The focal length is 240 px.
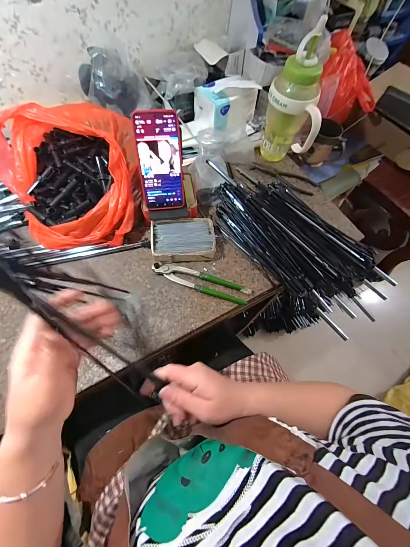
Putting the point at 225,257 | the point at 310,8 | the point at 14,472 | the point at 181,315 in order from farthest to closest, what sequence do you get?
the point at 310,8
the point at 225,257
the point at 181,315
the point at 14,472

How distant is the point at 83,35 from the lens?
531 mm

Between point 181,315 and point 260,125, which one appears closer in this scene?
point 181,315

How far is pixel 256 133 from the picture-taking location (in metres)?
0.679

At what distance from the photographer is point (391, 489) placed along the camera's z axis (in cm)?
18.0

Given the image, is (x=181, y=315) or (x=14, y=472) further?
(x=181, y=315)

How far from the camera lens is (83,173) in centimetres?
50.6

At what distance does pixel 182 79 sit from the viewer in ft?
1.865

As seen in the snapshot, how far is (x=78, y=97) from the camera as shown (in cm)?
60.8

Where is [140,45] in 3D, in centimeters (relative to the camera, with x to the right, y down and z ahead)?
(-16.3, -57.4, 59.9)

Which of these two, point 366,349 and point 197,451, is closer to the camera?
point 197,451

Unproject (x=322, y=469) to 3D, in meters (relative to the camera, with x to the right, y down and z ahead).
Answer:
(0.103, 0.172, 0.209)

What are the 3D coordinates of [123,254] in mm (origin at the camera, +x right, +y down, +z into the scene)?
(-171, -40, 499)

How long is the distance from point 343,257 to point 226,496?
45.5 centimetres

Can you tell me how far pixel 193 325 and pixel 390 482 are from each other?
317 millimetres

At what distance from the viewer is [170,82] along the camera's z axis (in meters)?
0.576

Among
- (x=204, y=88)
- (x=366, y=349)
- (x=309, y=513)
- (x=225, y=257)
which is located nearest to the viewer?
(x=309, y=513)

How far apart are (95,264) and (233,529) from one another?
440 millimetres

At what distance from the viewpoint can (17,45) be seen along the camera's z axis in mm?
491

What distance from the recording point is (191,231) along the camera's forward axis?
1.597 feet

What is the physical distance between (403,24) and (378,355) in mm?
1470

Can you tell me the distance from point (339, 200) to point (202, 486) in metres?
1.395

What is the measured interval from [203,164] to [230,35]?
437 mm
